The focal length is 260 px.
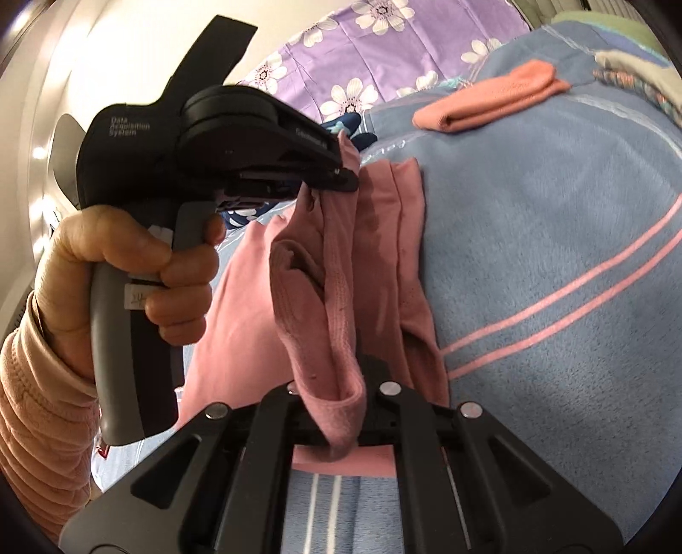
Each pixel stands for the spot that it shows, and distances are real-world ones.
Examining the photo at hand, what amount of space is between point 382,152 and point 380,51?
0.798 m

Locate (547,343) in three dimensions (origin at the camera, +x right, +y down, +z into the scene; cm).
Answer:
(9.3, 3.4, 8.8)

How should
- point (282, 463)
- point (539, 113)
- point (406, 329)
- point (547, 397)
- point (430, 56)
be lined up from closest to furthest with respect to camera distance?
point (282, 463) → point (547, 397) → point (406, 329) → point (539, 113) → point (430, 56)

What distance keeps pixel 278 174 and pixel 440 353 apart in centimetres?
11.9

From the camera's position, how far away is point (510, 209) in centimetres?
13.7

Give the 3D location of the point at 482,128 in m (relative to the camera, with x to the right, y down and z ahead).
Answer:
(0.146, -0.146, 0.213)

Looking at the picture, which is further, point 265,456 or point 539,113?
point 539,113

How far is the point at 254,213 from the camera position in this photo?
49.8 centimetres

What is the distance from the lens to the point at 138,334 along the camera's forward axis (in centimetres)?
7.9

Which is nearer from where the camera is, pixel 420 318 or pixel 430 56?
pixel 420 318

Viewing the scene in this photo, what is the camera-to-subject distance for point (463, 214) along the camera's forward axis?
0.529ft

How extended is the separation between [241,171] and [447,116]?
226 millimetres

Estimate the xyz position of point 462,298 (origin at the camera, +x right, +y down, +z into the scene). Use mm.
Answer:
(66, 16, 131)

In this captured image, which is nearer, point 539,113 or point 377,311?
point 377,311

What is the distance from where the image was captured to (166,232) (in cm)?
9.0

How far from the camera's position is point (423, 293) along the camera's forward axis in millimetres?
147

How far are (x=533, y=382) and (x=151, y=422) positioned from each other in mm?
167

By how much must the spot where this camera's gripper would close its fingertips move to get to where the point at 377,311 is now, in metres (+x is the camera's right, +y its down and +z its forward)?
(0.018, -0.014, 0.012)

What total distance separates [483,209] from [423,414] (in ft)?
0.452

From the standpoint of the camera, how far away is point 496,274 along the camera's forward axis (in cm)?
12.4

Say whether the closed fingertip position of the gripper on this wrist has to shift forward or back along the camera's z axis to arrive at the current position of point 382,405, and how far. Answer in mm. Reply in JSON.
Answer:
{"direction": "back", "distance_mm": 52}

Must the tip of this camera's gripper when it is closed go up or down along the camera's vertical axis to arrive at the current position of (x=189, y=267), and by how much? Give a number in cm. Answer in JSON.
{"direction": "up", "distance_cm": 3.7}

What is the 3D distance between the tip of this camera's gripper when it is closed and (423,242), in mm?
88

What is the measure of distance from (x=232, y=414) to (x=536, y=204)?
18.5 cm

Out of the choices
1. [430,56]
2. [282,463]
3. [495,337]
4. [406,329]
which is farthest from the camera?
[430,56]

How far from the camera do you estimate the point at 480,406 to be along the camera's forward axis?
0.066 metres

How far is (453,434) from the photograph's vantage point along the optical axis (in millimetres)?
62
